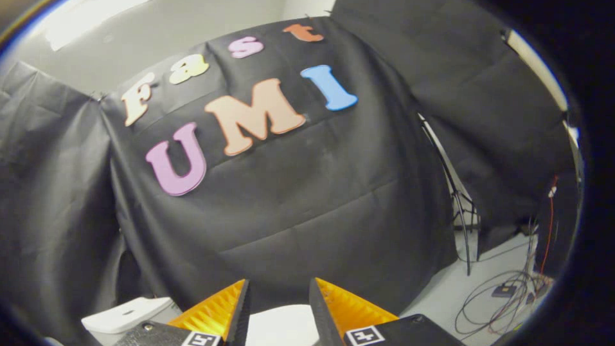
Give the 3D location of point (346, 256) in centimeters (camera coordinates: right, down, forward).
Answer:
(14.0, 31.9, 63.8)

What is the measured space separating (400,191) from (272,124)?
54.8 cm

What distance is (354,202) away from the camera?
68.4 cm

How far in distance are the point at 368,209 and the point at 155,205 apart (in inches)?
32.35

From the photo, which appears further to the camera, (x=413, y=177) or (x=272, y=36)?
(x=272, y=36)

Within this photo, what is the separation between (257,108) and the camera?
0.772 metres

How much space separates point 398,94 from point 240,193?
0.843 m

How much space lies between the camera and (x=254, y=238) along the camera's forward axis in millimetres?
649

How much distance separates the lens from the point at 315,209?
0.680 metres

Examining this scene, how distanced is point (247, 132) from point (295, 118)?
0.632 feet

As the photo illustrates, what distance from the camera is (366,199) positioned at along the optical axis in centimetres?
68.4

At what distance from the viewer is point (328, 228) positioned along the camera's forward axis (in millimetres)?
661

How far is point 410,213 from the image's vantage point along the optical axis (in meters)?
0.684

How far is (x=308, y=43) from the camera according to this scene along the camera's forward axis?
887 millimetres

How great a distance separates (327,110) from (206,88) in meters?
0.565

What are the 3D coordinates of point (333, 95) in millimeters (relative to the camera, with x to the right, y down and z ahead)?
(115, -364, 792)

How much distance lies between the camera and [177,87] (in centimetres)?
81.7

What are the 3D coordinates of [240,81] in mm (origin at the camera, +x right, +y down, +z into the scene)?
(-284, -478, 806)

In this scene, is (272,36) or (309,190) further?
(272,36)

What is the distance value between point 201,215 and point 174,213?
0.124 meters

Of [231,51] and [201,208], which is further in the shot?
[231,51]
